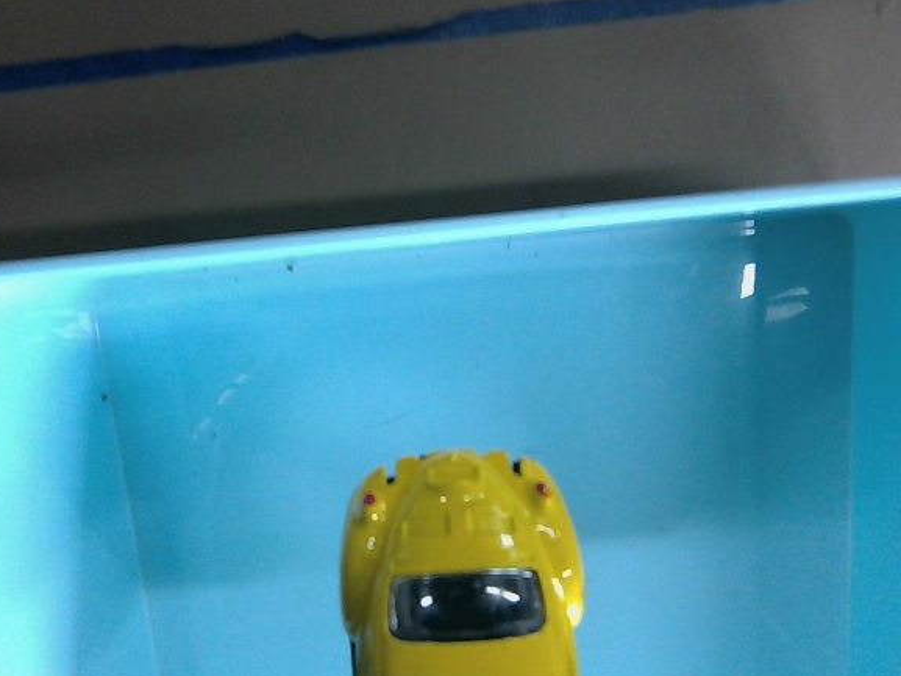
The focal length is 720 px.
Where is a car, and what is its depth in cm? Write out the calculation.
Pixel: (466, 578)
Edge pixels: (342, 592), (583, 592)
Size in pixels = 583 − 342 = 241 px
Real size ≈ 4.6 cm
Distance from the camera = focal length × real size / size in pixels = 720 × 4.6 / 241 = 13.7 cm
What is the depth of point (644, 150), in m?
0.28
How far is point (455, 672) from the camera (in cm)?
12.3
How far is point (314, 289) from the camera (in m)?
0.28
